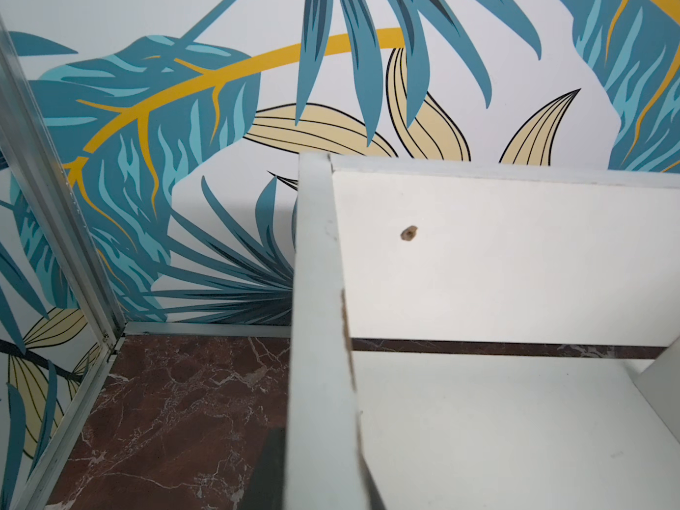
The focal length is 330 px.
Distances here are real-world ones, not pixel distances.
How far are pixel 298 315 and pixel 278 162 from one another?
1.113ft

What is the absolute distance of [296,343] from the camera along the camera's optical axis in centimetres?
6.0

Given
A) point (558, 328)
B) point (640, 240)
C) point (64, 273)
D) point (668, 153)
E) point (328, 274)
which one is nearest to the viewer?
point (328, 274)

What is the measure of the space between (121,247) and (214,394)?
22.5 cm

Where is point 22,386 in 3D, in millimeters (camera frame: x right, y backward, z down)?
(-362, -343, 141)

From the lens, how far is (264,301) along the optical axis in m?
0.502

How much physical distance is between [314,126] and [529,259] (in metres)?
0.277

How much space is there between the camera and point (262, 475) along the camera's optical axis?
0.070 meters

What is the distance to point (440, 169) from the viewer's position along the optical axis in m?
0.117

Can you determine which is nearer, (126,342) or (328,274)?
(328,274)

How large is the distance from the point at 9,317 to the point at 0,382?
0.063 m

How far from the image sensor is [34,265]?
353 millimetres

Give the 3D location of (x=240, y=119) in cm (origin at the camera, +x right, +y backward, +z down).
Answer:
(-10.9, -34.5, -13.7)

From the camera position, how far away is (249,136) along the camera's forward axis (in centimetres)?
35.7

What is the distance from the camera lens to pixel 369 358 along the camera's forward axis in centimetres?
18.7

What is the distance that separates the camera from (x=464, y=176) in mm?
116

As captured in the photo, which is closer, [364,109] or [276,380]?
[364,109]

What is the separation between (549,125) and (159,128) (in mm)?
432

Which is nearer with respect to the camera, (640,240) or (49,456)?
(640,240)

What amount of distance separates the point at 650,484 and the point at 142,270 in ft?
1.689

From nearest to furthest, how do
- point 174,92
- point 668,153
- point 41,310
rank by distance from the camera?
point 174,92 < point 41,310 < point 668,153

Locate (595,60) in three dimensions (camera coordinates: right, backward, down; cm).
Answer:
(25.5, -35.7, -18.4)

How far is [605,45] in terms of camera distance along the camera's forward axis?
350mm
